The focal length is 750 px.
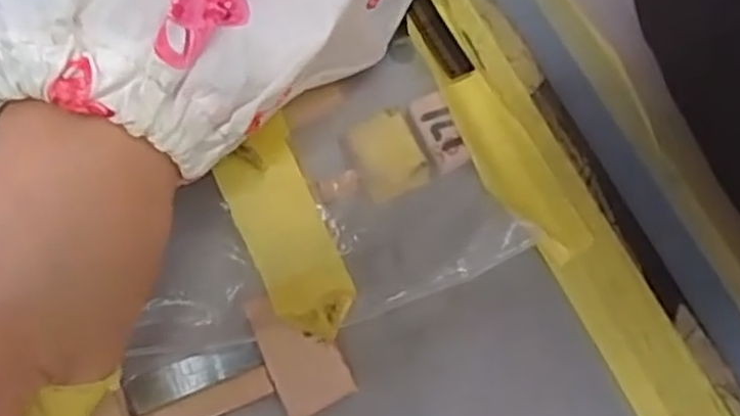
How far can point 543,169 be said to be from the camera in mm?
246

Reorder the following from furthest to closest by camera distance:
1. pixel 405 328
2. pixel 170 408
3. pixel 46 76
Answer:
pixel 405 328 > pixel 170 408 > pixel 46 76

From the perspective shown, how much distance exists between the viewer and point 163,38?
17.2cm

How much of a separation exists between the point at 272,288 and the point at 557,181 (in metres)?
0.097

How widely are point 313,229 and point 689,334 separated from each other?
116 millimetres

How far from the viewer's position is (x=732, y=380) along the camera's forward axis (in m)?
0.222

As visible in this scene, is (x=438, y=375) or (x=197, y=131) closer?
(x=197, y=131)

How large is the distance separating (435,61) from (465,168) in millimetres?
40

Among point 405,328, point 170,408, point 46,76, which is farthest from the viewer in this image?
point 405,328

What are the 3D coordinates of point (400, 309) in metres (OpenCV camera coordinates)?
(0.009, 0.031, 0.229)

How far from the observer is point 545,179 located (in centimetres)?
24.4

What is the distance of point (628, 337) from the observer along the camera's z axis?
0.738ft

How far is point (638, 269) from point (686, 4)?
8.0cm

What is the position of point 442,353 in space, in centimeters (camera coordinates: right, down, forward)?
(2.2, 4.4, 22.7)

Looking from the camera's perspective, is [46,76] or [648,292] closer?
[46,76]

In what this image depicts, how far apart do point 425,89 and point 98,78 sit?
11.6 cm

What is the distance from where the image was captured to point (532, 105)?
0.257 m

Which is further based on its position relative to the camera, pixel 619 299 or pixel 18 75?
pixel 619 299

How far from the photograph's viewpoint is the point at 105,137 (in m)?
0.173

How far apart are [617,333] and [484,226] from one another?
0.050 m

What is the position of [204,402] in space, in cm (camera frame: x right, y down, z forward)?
(-4.6, 5.5, 20.7)

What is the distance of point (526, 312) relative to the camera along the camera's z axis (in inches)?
9.22

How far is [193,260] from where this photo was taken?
222mm
